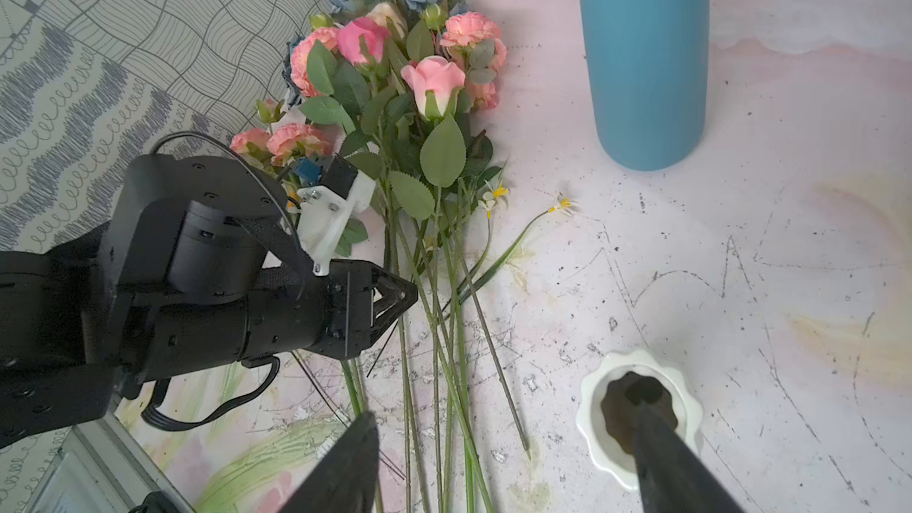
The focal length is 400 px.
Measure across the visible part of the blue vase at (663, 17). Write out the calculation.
Actual span ≈ 8.0 cm
Endpoints: (582, 19), (708, 17)
Span in pixels = √((708 − 582)² + (19 − 17)²) = 126 px
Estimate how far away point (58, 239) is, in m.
0.496
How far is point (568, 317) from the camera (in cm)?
37.0
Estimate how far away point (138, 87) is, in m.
0.531
